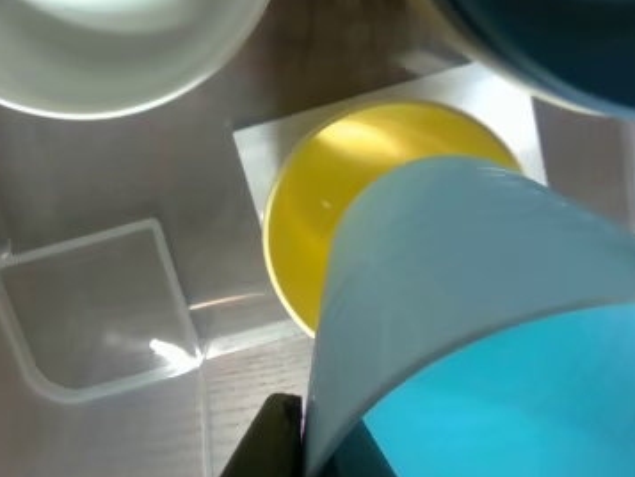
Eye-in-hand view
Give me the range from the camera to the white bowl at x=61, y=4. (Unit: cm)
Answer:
19.6
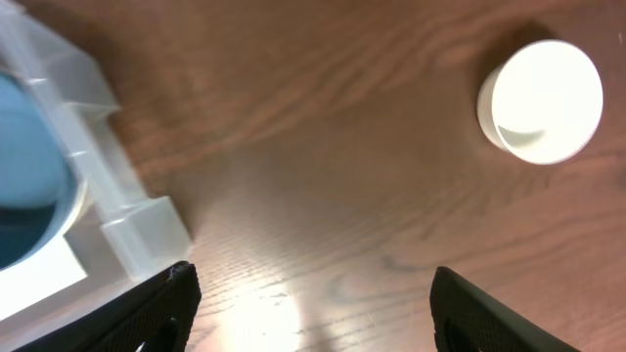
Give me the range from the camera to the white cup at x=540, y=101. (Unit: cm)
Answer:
36.5
